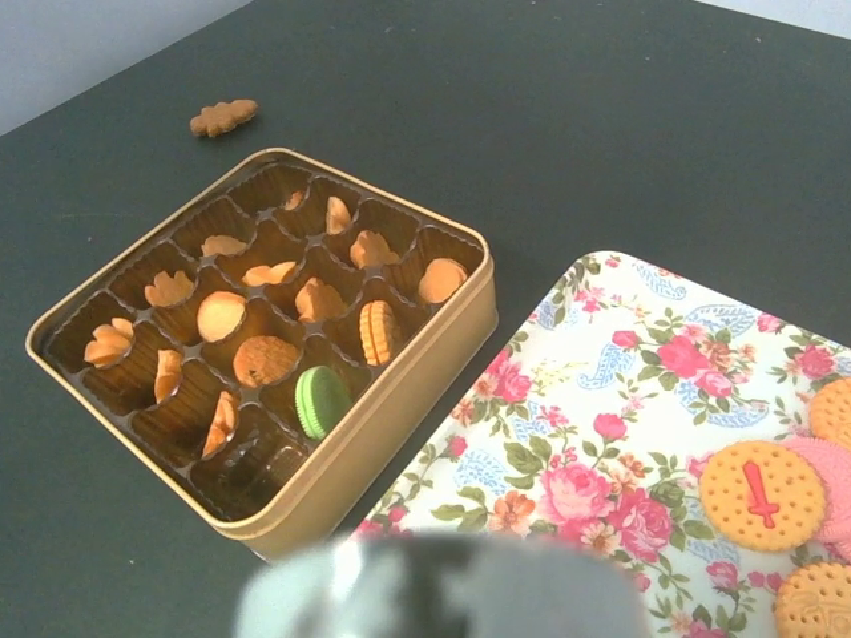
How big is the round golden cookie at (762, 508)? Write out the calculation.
Actual size ≈ 4.6 cm
Edges: (762, 441), (762, 550)
Apparent size = 550 - 441 = 109 px
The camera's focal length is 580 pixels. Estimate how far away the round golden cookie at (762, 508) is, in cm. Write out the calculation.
Depth = focal length × actual size / apparent size = 580 × 4.6 / 109 = 24.5 cm
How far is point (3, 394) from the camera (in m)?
0.340
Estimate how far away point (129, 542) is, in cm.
27.6
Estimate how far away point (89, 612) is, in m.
0.259
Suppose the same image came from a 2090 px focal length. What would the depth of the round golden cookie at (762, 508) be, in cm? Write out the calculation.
Depth = focal length × actual size / apparent size = 2090 × 4.6 / 109 = 88.2 cm
